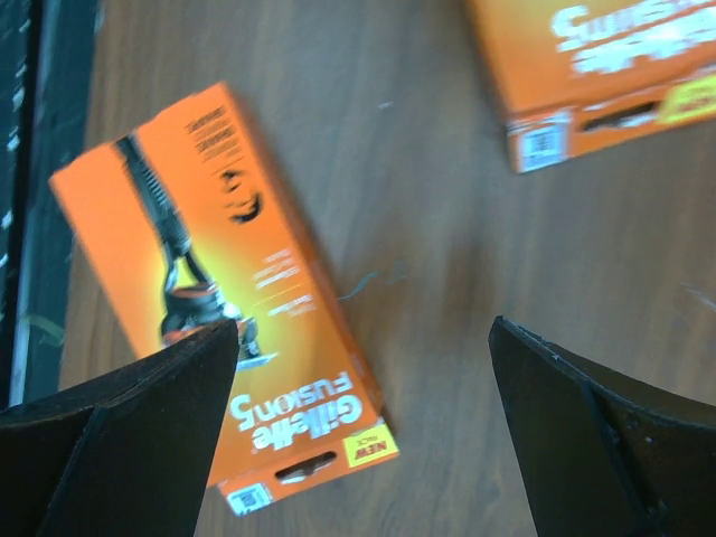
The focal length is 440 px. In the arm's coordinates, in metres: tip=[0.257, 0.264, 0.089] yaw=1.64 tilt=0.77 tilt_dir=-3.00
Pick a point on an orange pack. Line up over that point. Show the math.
Orange pack: at (190, 232)
Going straight down, the gripper lands at: (376, 293)
Offset right in the picture ≈ -0.088 m
Offset up in the picture ≈ 0.032 m
Picture right, in the arm's axes = (cos(yaw), sin(yaw)) = (cos(1.64), sin(1.64)) = (-0.069, 0.998)
Picture up, in the arm's axes = (-sin(yaw), cos(yaw)) = (-0.998, -0.069)
Move = offset right × picture right + offset up × picture up = -0.088 × (-0.069, 0.998) + 0.032 × (-0.998, -0.069) = (-0.026, -0.090) m
New position = tip + move = (0.257, 0.264) + (-0.026, -0.090) = (0.231, 0.174) m
Distance to move = √((-0.026)² + (-0.090)²) = 0.094 m
Lined up already (within 0.02 m)? 0.094 ≥ 0.02, so no
